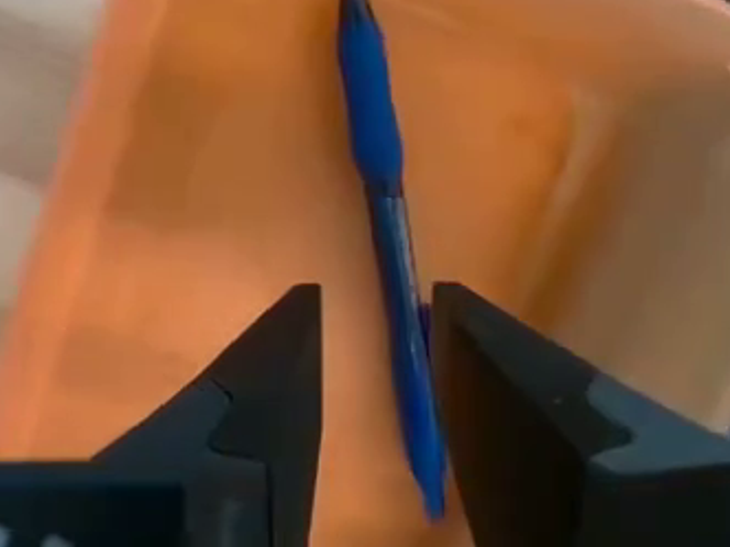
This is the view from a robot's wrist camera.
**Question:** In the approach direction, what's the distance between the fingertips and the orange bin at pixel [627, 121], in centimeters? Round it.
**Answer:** I'd say 8 cm.

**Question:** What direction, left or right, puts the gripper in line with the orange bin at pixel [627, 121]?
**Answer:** Right, I think.

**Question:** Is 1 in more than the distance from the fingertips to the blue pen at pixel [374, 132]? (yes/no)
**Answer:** no

